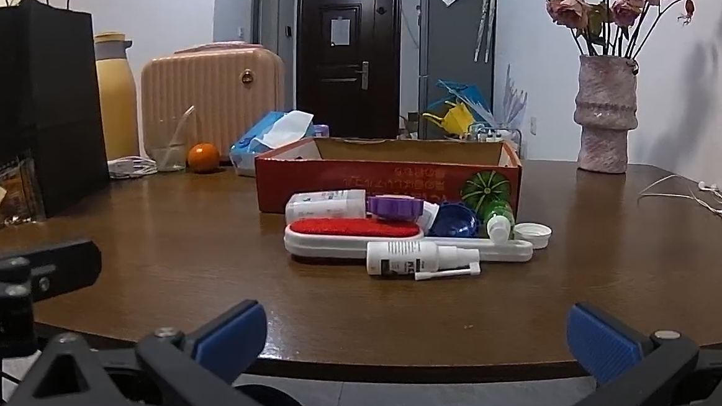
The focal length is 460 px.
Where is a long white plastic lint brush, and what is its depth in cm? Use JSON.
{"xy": [356, 236], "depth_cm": 41.9}
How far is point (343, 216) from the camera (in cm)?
46.3
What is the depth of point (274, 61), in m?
0.89
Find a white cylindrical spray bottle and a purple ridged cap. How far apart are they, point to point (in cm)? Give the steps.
White cylindrical spray bottle: pixel (411, 259), depth: about 38.6 cm
Purple ridged cap: pixel (396, 206), depth: about 44.2 cm
Gap in the image plane: about 4.6 cm
Depth gap = 44.2 - 38.6 = 5.6 cm
Total distance = sqrt(gap in the image plane^2 + depth gap^2) = sqrt(4.6^2 + 5.6^2) = 7.2 cm
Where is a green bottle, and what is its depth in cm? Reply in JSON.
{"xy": [495, 212], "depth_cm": 47.7}
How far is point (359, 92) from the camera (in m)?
5.08
